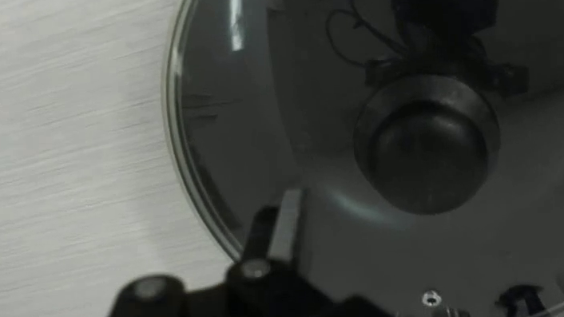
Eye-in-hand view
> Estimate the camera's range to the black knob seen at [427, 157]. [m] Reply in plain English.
The black knob seen at [427, 157] has a depth from the camera of 0.217 m.
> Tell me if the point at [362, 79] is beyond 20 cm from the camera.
yes
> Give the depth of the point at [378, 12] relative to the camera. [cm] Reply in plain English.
From the lens, the point at [378, 12] is about 34.1 cm away.
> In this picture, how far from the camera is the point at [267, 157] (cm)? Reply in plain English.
The point at [267, 157] is at a depth of 37.3 cm.
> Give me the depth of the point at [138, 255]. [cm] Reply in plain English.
The camera sees the point at [138, 255] at a depth of 48.1 cm.
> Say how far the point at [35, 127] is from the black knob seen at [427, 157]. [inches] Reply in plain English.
The actual distance between the point at [35, 127] and the black knob seen at [427, 157] is close to 13.3 in.
